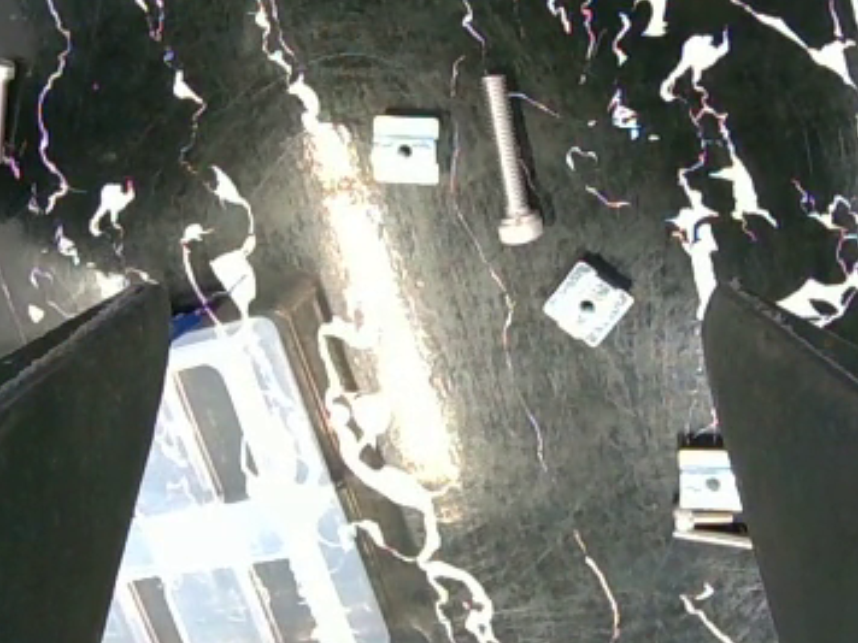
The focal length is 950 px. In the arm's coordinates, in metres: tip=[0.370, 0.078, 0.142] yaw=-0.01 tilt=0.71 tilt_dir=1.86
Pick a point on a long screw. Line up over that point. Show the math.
Long screw: at (521, 222)
Spot straight below the gripper: (549, 166)
Gap right in the picture ≈ -0.007 m
Gap up in the picture ≈ -0.015 m
Picture right, in the arm's axes = (cos(yaw), sin(yaw)) = (cos(-0.01), sin(-0.01)) = (1.000, -0.010)
Picture up, in the arm's axes = (-sin(yaw), cos(yaw)) = (0.010, 1.000)
Move = gap right × picture right + gap up × picture up = -0.007 × (1.000, -0.010) + (-0.015) × (0.010, 1.000) = (-0.007, -0.015) m
New position = tip + move = (0.370, 0.078) + (-0.007, -0.015) = (0.363, 0.063) m
Length of the move = √((-0.007)² + (-0.015)²) = 0.017 m
Lined up already (within 0.02 m)? 0.017 < 0.02, so yes
